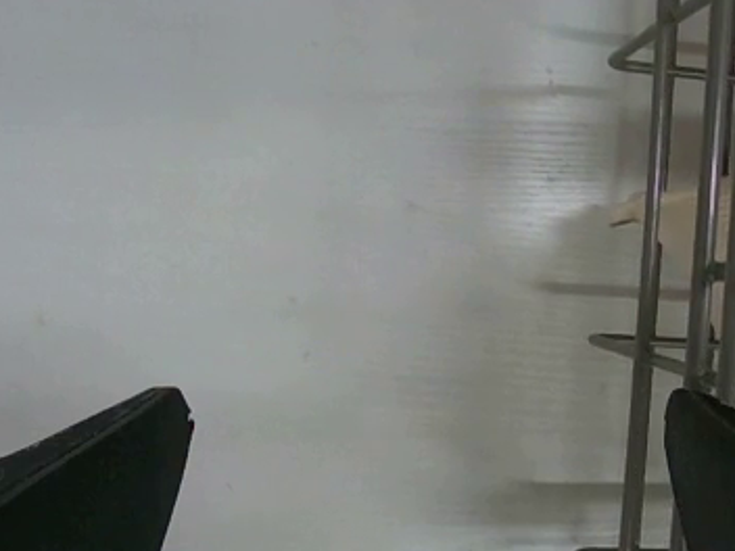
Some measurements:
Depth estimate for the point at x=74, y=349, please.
Approx. 13.3 inches.
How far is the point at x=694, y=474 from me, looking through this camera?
Approx. 4.9 inches.
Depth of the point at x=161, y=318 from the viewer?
Approx. 13.4 inches.
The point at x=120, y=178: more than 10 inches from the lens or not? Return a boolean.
True
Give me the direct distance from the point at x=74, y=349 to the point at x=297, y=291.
Approx. 3.6 inches.
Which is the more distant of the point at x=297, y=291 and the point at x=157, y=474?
The point at x=297, y=291.
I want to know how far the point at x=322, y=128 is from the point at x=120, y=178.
Approx. 3.2 inches.
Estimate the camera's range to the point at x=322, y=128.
Approx. 13.5 inches.
